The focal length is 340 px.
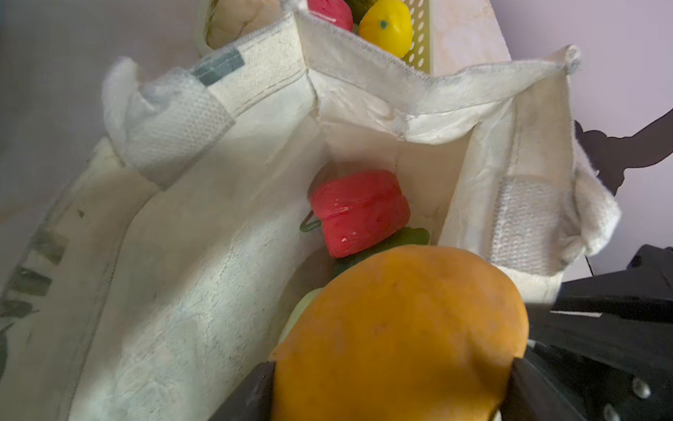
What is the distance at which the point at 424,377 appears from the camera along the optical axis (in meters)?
0.077

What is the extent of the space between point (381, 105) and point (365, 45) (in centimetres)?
3.2

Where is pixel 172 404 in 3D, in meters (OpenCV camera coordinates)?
(-0.069, 0.078, 0.167)

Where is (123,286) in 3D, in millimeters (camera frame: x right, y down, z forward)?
(-83, 27, 153)

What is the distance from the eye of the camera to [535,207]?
0.454 ft

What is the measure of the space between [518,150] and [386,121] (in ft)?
0.205

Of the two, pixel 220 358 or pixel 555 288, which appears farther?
pixel 220 358

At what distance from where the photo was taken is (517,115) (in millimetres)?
145

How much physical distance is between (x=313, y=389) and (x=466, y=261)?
1.96 inches

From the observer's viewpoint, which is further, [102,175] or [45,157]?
[45,157]

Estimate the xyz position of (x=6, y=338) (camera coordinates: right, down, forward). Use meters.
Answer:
(-0.095, 0.034, 0.119)

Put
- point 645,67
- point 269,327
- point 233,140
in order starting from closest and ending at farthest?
point 233,140 < point 269,327 < point 645,67

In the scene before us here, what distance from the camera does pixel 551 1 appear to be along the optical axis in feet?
1.713

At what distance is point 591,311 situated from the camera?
0.459ft

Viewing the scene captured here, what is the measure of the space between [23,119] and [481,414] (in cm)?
32.5

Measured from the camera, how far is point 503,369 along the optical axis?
7.9cm

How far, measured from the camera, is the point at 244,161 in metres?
0.174

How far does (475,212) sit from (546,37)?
1.891 feet

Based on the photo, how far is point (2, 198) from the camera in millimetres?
255

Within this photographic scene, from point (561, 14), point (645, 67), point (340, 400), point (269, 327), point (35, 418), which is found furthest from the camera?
point (561, 14)

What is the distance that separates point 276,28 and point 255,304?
17.3 centimetres

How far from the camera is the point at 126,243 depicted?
0.150 m

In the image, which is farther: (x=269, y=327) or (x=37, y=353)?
(x=269, y=327)
